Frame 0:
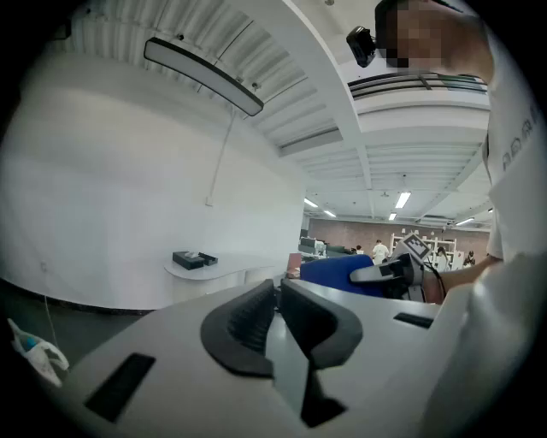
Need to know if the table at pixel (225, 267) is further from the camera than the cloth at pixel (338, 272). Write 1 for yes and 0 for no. 1
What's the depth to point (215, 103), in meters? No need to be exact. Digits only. 1.2
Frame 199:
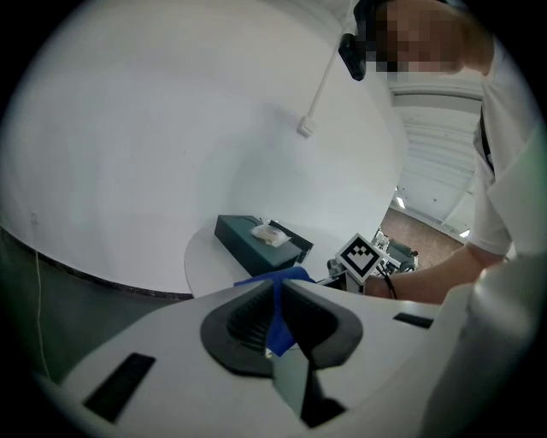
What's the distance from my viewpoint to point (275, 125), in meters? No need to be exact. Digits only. 0.6
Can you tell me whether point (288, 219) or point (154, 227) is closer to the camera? point (154, 227)
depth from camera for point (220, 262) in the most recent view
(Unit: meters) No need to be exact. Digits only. 0.3
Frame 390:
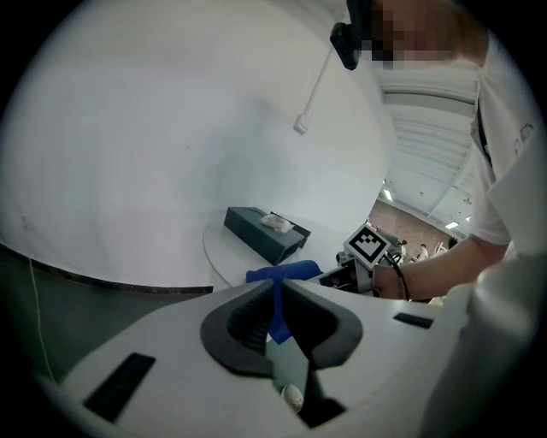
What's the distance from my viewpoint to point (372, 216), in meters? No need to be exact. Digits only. 4.6
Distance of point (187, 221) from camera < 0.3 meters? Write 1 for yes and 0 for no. 0
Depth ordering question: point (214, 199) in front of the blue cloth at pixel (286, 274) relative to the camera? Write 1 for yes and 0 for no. 0
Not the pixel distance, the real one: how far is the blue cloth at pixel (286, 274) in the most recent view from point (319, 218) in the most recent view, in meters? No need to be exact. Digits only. 1.0
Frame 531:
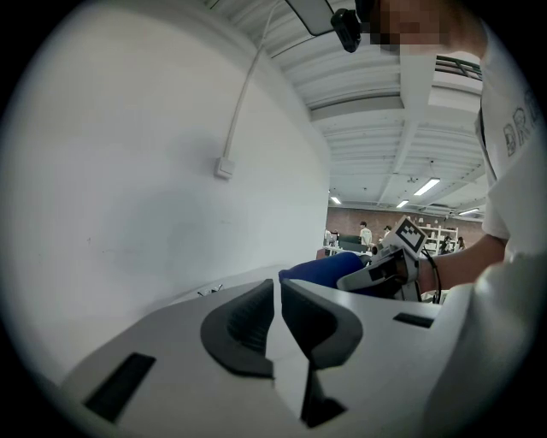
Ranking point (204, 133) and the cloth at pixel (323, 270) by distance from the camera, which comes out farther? point (204, 133)
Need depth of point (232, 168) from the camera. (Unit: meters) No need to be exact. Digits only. 0.6
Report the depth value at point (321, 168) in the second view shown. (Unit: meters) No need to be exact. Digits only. 0.8
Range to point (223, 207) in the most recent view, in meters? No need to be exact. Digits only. 0.6
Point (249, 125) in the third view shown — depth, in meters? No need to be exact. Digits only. 0.5
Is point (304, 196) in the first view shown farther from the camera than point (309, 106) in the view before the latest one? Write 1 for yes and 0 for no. 1
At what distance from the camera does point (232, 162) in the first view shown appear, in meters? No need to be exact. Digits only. 1.5
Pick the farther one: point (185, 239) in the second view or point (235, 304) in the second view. point (185, 239) in the second view
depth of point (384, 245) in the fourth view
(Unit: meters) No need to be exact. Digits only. 0.2
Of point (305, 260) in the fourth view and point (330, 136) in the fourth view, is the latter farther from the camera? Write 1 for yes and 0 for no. 1
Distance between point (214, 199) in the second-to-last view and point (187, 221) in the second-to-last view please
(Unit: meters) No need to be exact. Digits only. 0.2
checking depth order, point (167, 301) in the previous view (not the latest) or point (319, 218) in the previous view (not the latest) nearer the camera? point (167, 301) in the previous view (not the latest)
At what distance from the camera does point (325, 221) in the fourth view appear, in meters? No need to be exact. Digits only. 2.1
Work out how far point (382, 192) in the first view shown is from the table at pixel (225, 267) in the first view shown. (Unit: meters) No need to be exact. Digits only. 3.3
